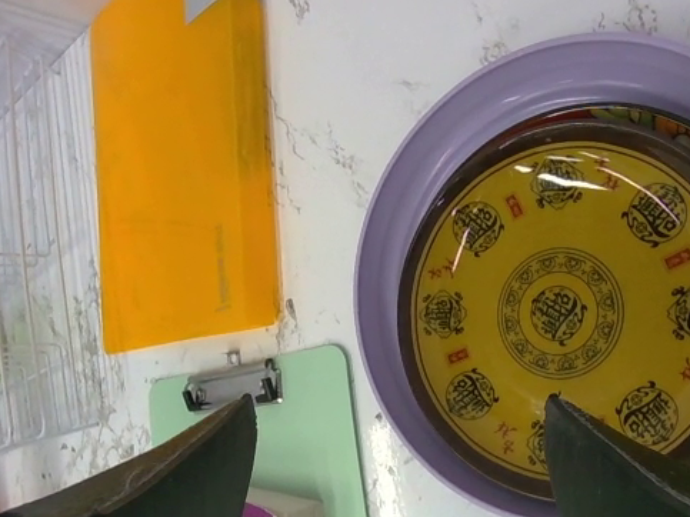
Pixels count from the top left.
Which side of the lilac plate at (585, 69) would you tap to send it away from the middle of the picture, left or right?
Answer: left
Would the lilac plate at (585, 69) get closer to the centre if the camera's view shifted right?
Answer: yes
